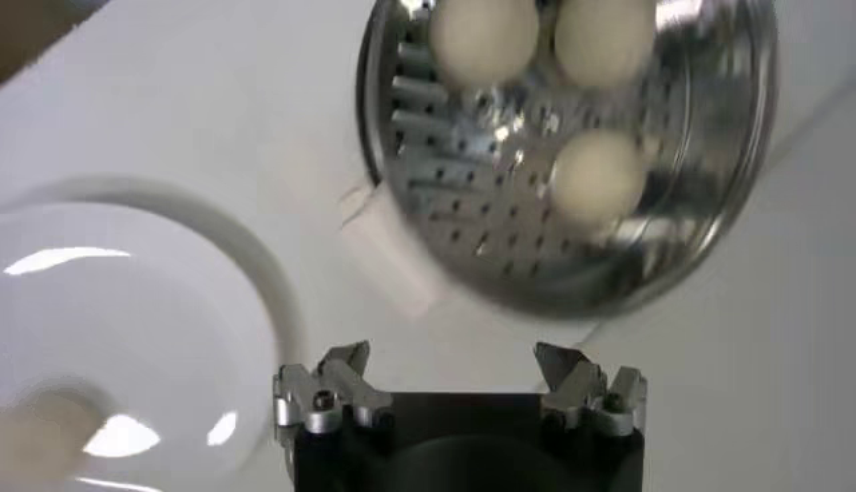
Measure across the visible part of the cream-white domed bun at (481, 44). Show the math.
Actual span ≈ 7.2 cm
Endpoints: (430, 44), (537, 44)
Apparent span = 537 − 430 = 107 px
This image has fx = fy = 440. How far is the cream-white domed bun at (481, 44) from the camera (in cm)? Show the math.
Distance = focal length × actual span ÷ apparent span = 440 × 7.2 ÷ 107 = 29.6 cm
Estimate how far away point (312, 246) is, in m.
0.464
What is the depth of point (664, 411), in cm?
60.3
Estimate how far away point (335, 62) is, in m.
0.436
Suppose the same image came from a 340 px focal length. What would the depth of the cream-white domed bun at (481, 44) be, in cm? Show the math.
Distance = focal length × actual span ÷ apparent span = 340 × 7.2 ÷ 107 = 22.9 cm
